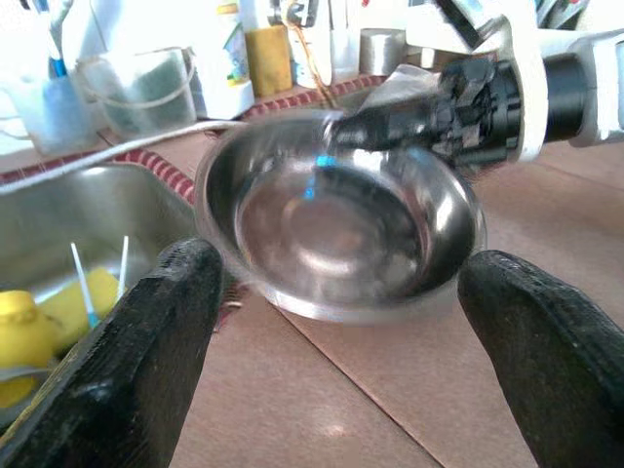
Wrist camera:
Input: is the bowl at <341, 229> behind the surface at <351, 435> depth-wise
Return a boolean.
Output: true
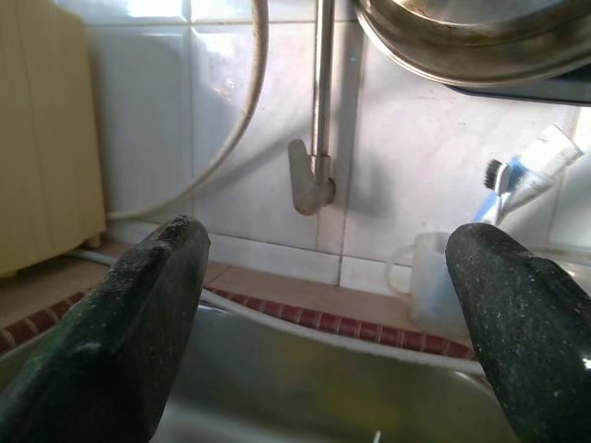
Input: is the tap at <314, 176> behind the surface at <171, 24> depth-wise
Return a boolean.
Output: false
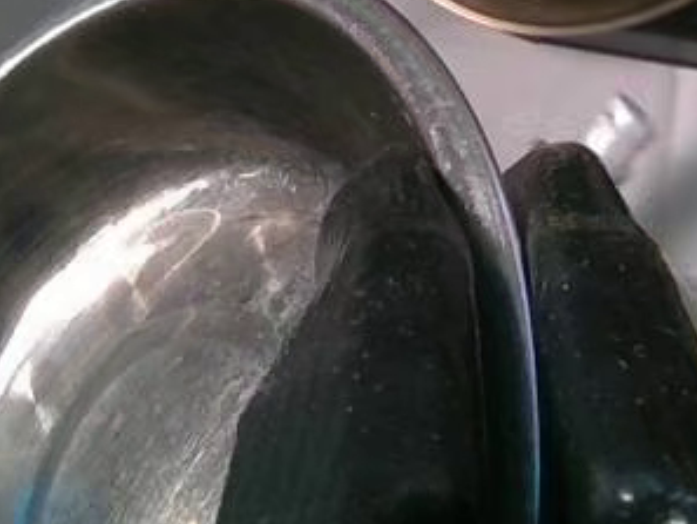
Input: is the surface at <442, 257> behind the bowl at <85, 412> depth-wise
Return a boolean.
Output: false
